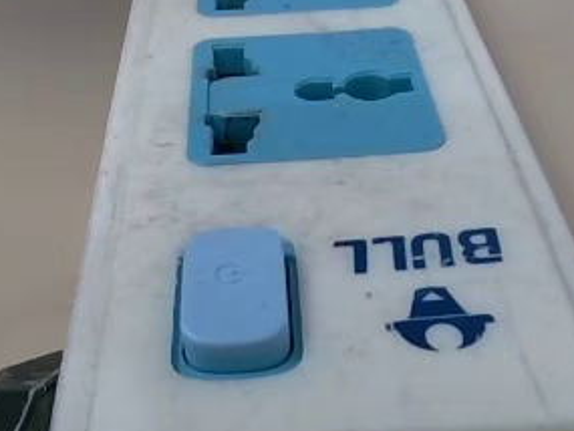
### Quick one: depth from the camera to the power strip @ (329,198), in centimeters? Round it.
9

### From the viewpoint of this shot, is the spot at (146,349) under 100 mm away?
Yep

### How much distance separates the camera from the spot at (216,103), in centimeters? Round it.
11

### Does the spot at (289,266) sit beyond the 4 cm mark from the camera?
Yep

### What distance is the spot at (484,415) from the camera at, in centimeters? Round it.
7

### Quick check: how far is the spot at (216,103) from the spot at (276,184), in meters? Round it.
0.02

